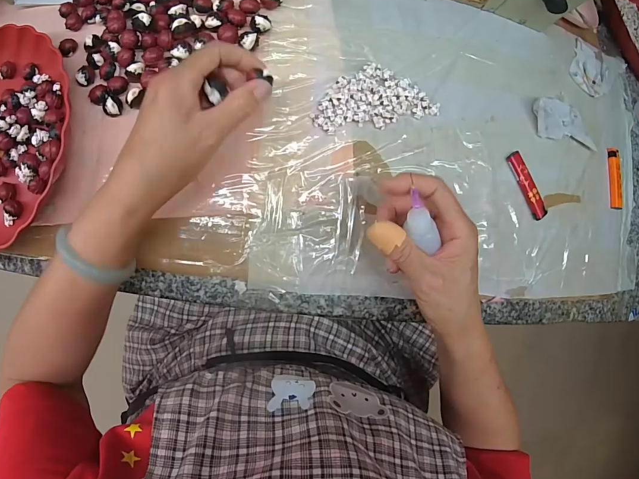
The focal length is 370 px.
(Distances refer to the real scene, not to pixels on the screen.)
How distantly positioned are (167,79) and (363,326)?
0.344m

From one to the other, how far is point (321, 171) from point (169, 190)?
0.142m

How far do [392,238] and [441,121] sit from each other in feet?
0.535

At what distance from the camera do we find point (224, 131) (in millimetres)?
222

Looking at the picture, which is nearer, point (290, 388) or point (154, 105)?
point (154, 105)

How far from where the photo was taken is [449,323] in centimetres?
25.7

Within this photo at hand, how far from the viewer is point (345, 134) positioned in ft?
1.047

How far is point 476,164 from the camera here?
1.126 ft

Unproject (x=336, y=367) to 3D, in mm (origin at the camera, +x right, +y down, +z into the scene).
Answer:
(21, 136, 375)

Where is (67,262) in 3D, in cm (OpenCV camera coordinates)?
(-17.5, 1.7, 21.2)

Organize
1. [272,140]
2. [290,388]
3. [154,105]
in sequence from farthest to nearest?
1. [272,140]
2. [290,388]
3. [154,105]

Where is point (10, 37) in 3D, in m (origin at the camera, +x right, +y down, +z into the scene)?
(-0.310, -0.219, 0.233)

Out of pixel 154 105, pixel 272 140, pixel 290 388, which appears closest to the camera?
pixel 154 105

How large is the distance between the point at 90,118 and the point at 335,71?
0.784 feet

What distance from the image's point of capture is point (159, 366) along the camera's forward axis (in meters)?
0.372

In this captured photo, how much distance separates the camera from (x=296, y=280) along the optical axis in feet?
1.058

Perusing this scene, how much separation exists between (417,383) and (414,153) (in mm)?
301

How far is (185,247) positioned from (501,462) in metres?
0.378

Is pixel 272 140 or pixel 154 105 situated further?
pixel 272 140

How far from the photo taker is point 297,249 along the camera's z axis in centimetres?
32.0

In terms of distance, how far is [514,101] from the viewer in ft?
1.157

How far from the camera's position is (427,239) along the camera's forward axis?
0.829 feet
